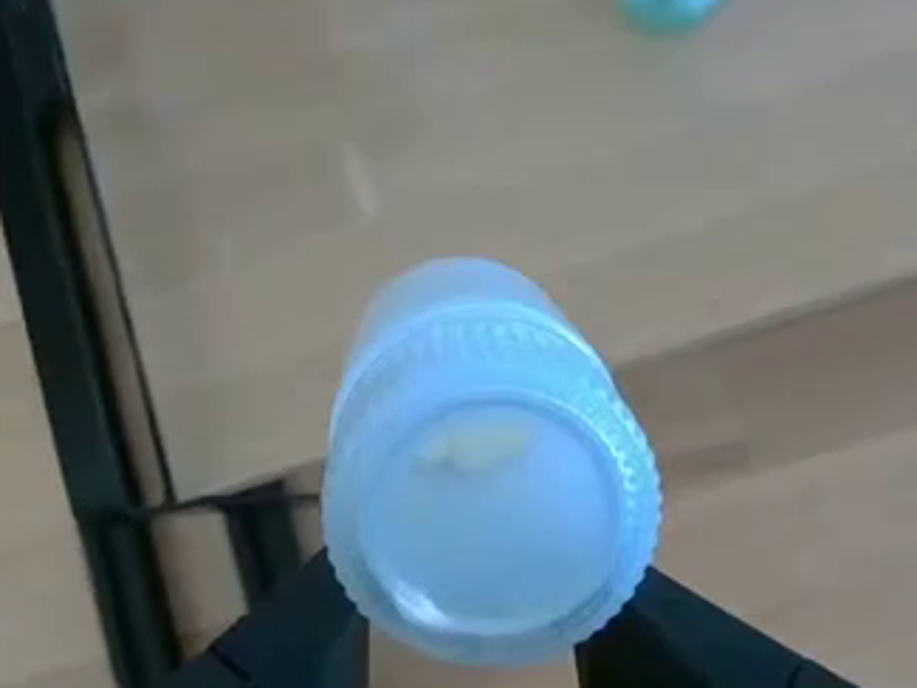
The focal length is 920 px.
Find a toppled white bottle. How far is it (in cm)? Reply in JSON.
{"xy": [489, 475], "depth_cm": 7.7}
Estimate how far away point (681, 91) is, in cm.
18.7
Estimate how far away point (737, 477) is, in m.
0.320
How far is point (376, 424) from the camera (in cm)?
7.6
